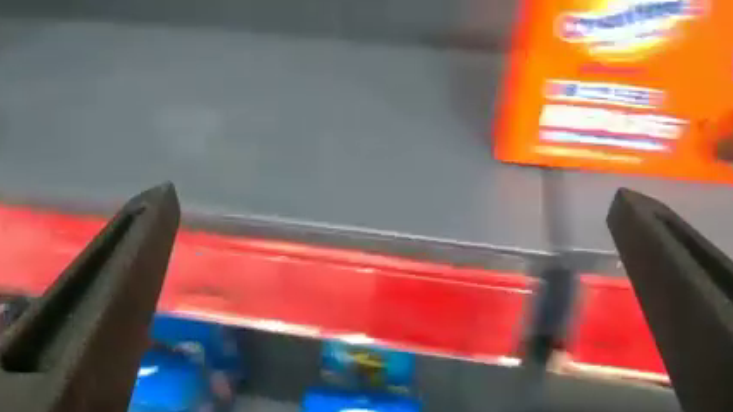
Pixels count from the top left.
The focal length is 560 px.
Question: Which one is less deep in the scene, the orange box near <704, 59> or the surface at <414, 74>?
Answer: the orange box near <704, 59>

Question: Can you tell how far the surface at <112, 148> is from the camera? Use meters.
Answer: 0.248 m

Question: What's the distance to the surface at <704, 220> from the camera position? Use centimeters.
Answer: 21.0 cm

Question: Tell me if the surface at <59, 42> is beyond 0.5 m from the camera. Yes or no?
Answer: no

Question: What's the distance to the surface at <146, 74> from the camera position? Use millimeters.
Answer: 286 mm

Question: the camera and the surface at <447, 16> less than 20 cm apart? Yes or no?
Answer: no

